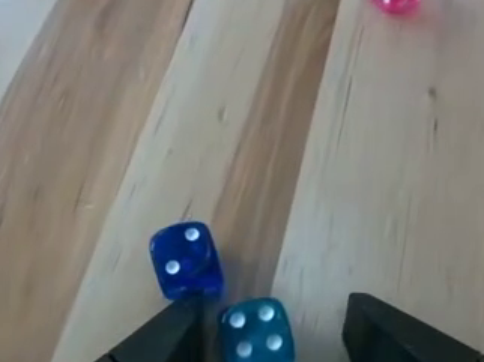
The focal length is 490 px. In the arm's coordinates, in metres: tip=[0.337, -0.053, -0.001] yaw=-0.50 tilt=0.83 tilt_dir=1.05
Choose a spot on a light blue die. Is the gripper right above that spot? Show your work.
Light blue die: pixel (259, 340)
Going straight down, the gripper lands at: (276, 321)
Gap right in the image ≈ -0.005 m
Gap up in the image ≈ -0.008 m
Image right, in the arm's axes = (cos(yaw), sin(yaw)) = (cos(-0.50), sin(-0.50)) = (0.878, -0.479)
Image up, in the arm's axes = (-sin(yaw), cos(yaw)) = (0.479, 0.878)
Move = gap right * image right + gap up * image up = -0.005 * (0.878, -0.479) + (-0.008) * (0.479, 0.878) = (-0.008, -0.005) m
Target = tip + move = (0.337, -0.053) + (-0.008, -0.005) = (0.329, -0.058) m
Length of the move = sqrt((-0.008)^2 + (-0.005)^2) = 0.009 m
Lined up (within 0.02 m)? 0.009 < 0.02, so yes
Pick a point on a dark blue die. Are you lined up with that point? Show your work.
Dark blue die: pixel (185, 260)
Going straight down, the gripper lands at: (276, 321)
Gap right in the image ≈ -0.019 m
Gap up in the image ≈ 0.006 m
Image right, in the arm's axes = (cos(yaw), sin(yaw)) = (cos(-0.50), sin(-0.50)) = (0.878, -0.479)
Image up, in the arm's axes = (-sin(yaw), cos(yaw)) = (0.479, 0.878)
Move = gap right * image right + gap up * image up = -0.019 * (0.878, -0.479) + 0.006 * (0.479, 0.878) = (-0.014, 0.014) m
Target = tip + move = (0.337, -0.053) + (-0.014, 0.014) = (0.323, -0.039) m
Length of the move = sqrt((-0.014)^2 + 0.014^2) = 0.01980 m
Lined up (within 0.02 m)? 0.01980 < 0.02, so yes
